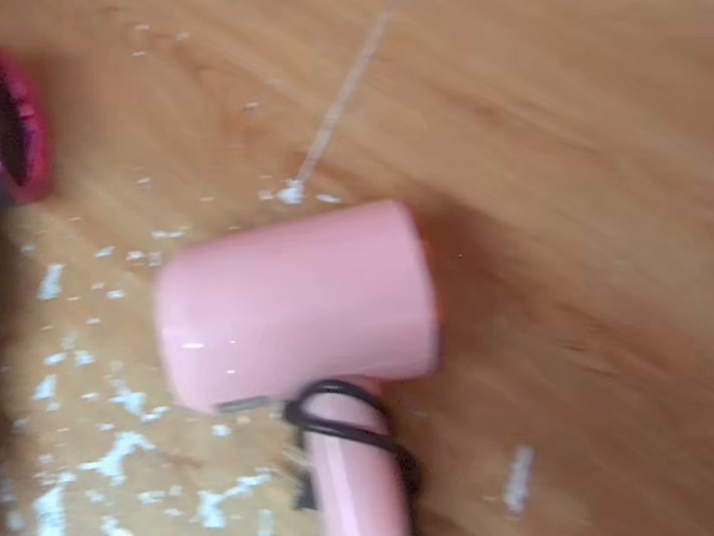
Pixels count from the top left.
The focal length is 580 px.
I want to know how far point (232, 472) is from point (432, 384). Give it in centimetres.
~10.6 centimeters.
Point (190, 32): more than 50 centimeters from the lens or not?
No.
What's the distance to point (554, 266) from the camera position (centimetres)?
~31.7 centimeters.
